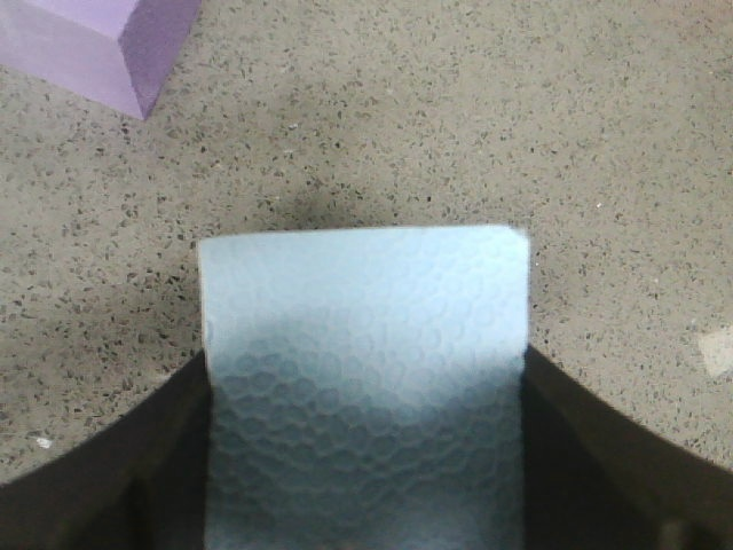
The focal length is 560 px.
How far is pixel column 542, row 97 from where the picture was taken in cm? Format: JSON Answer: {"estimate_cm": 27.0}
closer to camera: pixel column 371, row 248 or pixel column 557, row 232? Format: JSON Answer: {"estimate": "pixel column 371, row 248"}
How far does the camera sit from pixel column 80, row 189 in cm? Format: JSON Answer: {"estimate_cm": 21.1}
